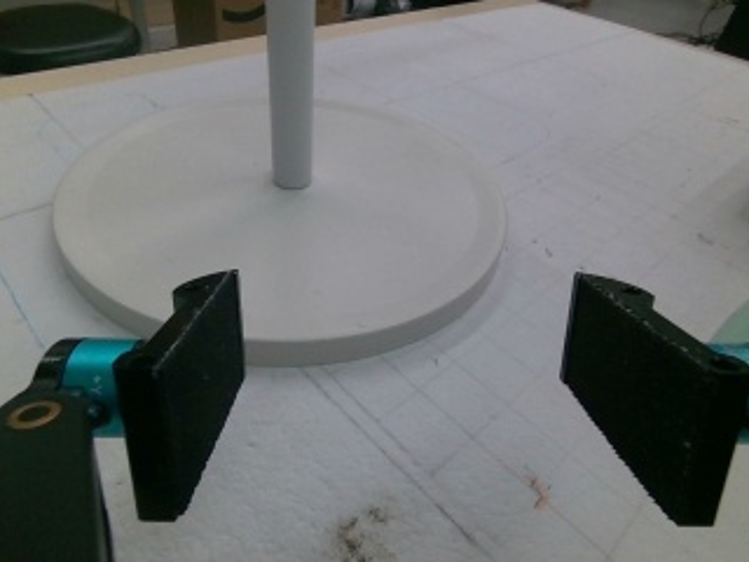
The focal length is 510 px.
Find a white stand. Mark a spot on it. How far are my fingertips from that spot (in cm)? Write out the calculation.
Where the fingertips would meet: pixel (399, 314), depth ~ 11.4 cm
White stand: pixel (363, 251), depth ~ 21.4 cm
Forward = object depth - fingertip depth = 21.4 - 11.4 = 10.0 cm
Right of the fingertips ~ -0.6 cm
Down from the fingertips ~ -2.0 cm
Straight-line distance = sqrt(forward**2 + right**2 + down**2) = sqrt(10.0**2 + (-0.6)**2 + (-2.0)**2) = 10.2 cm
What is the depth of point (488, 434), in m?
0.16
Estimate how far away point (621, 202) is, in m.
0.29
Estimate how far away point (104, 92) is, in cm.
33.2
